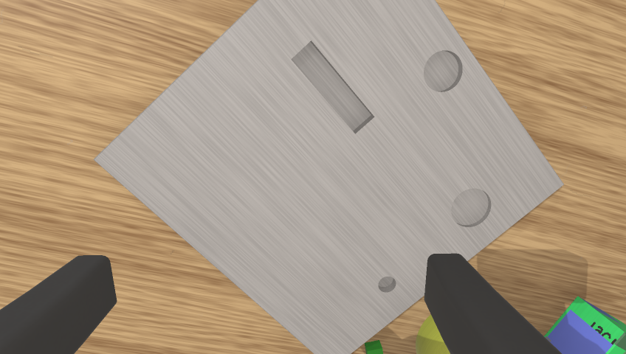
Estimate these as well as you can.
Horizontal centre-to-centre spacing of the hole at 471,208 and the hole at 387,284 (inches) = 2.7 inches
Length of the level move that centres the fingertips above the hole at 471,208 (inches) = 4.8 inches
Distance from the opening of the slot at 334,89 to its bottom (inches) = 0.3 inches
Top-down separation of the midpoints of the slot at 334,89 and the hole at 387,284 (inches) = 4.9 inches
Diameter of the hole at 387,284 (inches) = 0.4 inches
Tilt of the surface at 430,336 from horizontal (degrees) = 80°
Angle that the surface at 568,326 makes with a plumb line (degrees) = 0°
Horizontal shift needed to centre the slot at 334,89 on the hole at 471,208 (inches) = 4.3 inches
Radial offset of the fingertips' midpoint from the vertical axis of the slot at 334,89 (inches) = 2.2 inches
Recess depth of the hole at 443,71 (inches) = 0.2 inches
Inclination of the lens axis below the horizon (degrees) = 73°
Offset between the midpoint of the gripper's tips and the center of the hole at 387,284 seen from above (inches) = 4.1 inches
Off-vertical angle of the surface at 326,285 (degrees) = 90°
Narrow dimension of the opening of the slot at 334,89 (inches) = 0.6 inches
